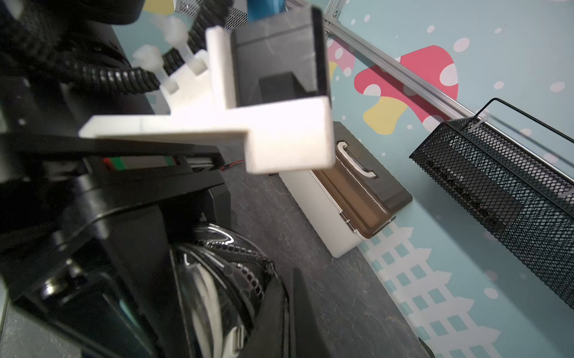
How far is pixel <368, 328> from where the picture was taken? Reply in plain English.
Answer: 48 cm from the camera.
What's the as-the-crow-flies distance from pixel <161, 127> to pixel <324, 302>? Reply in plain English.
Answer: 52 cm
How far is pixel <324, 302> from where the picture was taken? Reply in plain English.
Answer: I'd estimate 47 cm.
